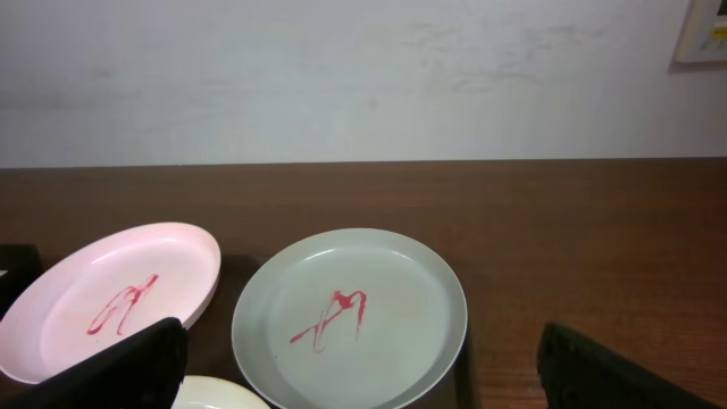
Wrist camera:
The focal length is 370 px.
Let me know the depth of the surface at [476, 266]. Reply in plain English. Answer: 38.0 cm or so.
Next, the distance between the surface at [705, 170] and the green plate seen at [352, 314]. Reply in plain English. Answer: About 56.3 cm apart.
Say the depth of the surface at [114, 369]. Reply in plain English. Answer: The surface at [114, 369] sits about 6.9 cm away.
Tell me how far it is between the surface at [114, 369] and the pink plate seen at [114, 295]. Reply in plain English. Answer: Roughly 35.4 cm.
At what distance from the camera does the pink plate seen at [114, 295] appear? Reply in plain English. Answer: Close to 35.8 cm.
